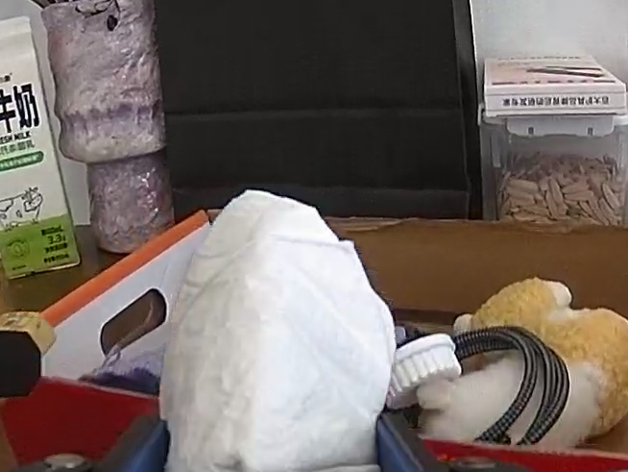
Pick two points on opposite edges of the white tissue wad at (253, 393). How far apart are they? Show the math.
True span ≈ 4.2 cm
Edges: (161, 383), (382, 407)
Span in pixels = √((382 − 161)² + (407 − 383)²) = 222 px
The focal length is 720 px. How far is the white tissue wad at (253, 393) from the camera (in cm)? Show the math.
Distance from the camera = focal length × true span / span in pixels = 720 × 4.2 / 222 = 13.6 cm
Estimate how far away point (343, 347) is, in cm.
13.2
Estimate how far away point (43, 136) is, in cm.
61.2
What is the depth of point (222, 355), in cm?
12.8
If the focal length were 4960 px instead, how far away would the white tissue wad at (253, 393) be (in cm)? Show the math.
Distance from the camera = focal length × true span / span in pixels = 4960 × 4.2 / 222 = 93.8 cm
